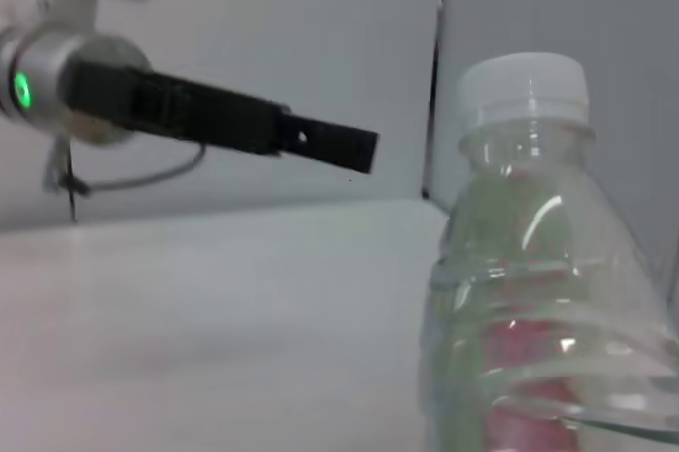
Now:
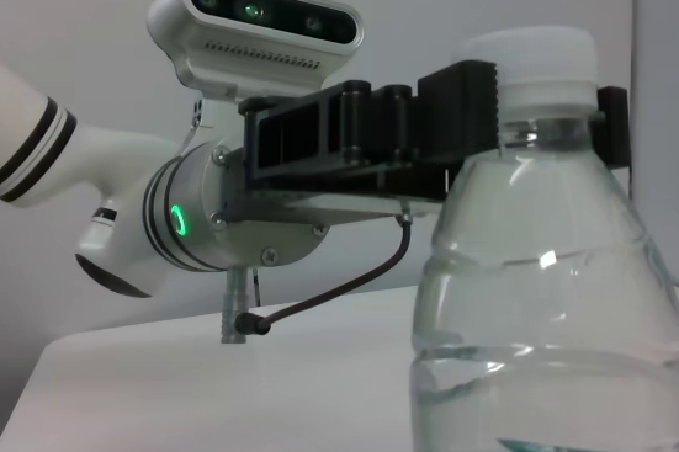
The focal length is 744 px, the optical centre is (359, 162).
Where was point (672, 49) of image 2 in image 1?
[470, 16]
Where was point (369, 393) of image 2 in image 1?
[174, 307]
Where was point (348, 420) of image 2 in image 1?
[152, 330]
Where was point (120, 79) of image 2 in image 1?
out of view
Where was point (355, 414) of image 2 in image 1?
[159, 324]
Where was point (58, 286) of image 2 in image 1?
out of view
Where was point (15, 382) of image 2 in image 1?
out of view
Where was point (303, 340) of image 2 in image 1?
[116, 259]
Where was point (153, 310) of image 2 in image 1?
out of view
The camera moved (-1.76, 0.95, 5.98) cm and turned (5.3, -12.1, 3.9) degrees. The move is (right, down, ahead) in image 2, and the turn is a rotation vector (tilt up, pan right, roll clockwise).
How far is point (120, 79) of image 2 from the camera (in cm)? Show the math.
Same point in image 1: out of view, so can't triangulate
Depth by eye ~ 66.6 cm
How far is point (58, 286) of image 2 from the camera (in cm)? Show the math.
Same point in image 1: out of view, so can't triangulate
Depth by eye ~ 70.1 cm
